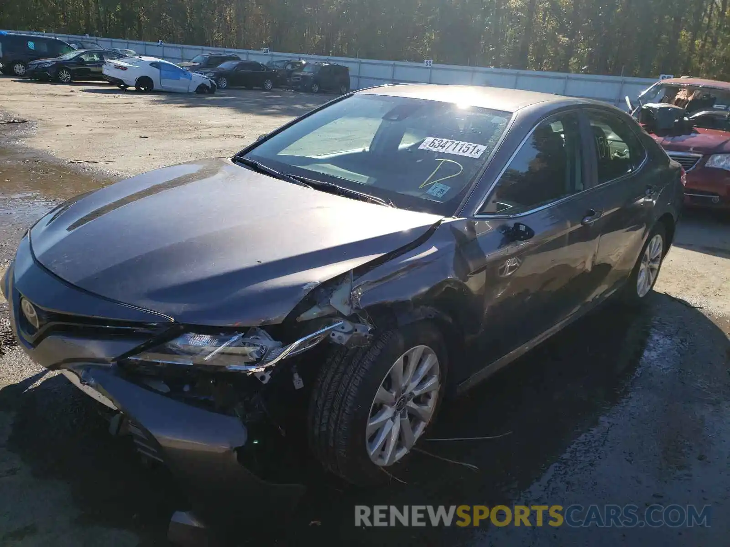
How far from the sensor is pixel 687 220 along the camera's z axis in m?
8.30

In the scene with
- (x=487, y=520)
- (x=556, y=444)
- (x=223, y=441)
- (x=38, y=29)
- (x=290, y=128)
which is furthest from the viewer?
(x=38, y=29)

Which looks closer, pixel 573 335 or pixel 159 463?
pixel 159 463

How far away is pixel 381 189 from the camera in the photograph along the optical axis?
332 centimetres

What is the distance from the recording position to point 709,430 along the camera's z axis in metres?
3.54

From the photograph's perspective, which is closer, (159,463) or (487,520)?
(159,463)

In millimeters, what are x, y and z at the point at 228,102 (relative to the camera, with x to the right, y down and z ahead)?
(-4529, -5697, 20891)

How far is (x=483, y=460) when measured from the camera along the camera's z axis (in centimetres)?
310

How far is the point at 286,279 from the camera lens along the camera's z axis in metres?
2.41

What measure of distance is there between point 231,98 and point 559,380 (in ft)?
68.4

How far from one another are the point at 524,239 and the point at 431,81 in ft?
95.3

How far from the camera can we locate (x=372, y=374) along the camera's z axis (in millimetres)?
2502

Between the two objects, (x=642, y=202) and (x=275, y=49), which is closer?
(x=642, y=202)

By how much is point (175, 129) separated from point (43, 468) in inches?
455

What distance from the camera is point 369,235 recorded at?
274 cm

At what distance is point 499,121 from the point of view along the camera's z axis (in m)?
3.51

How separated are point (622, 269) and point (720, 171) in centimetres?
432

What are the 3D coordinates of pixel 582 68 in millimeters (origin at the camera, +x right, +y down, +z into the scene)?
(13453, -12719, 38875)

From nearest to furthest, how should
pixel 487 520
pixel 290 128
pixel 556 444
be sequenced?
1. pixel 487 520
2. pixel 556 444
3. pixel 290 128

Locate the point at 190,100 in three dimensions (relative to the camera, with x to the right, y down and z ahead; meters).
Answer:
(-5.77, -5.71, 20.70)

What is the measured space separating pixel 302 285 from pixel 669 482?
2.10 metres

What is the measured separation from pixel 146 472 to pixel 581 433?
224 cm

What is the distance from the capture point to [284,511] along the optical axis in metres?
2.31
